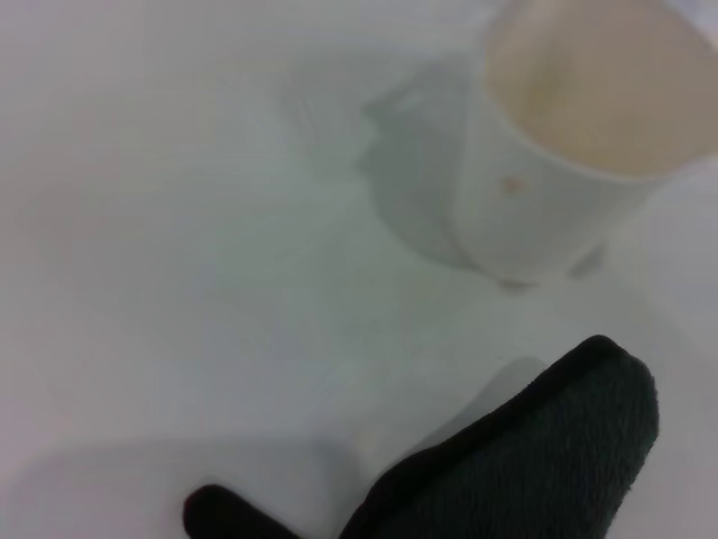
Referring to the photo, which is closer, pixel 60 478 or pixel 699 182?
pixel 60 478

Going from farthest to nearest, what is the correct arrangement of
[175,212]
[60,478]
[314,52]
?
[314,52] → [175,212] → [60,478]

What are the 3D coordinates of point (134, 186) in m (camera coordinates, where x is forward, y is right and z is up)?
(0.258, -0.082, 0.032)

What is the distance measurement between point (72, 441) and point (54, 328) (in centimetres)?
4.0

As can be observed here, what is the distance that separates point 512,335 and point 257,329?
0.091 m

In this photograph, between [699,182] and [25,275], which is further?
[699,182]

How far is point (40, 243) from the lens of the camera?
0.803 ft

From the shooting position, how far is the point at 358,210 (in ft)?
0.861

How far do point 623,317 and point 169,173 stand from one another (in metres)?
0.178

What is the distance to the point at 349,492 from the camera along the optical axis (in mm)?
217

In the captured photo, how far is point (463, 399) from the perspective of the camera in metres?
0.233

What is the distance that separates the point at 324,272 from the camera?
0.250m

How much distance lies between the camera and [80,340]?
9.07 inches

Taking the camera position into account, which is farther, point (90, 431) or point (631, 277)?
point (631, 277)

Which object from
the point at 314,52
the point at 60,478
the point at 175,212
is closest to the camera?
the point at 60,478

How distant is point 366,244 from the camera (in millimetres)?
256

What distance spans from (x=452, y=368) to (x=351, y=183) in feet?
0.270

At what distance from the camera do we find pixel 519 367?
0.788 ft

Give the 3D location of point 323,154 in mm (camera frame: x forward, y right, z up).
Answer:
(272, -11, 47)

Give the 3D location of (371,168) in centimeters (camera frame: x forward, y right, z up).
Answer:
(27.1, 0.8, 4.1)

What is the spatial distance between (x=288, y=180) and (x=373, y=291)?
0.056m

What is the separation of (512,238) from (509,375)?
4.9 cm

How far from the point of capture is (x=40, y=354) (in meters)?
0.227
